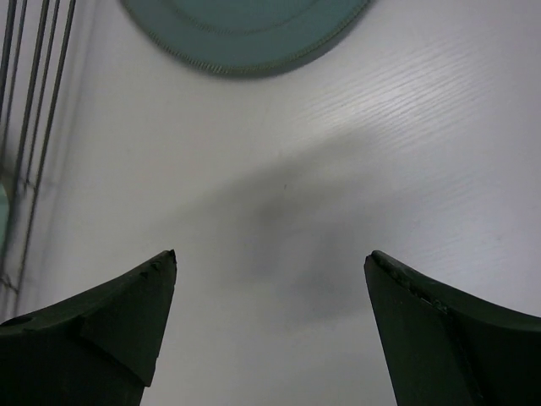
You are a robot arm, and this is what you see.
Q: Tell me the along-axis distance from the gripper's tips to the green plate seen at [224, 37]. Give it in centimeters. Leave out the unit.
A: 16.9
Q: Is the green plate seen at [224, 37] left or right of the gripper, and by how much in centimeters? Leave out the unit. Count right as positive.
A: -3.3
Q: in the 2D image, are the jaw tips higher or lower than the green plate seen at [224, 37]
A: lower
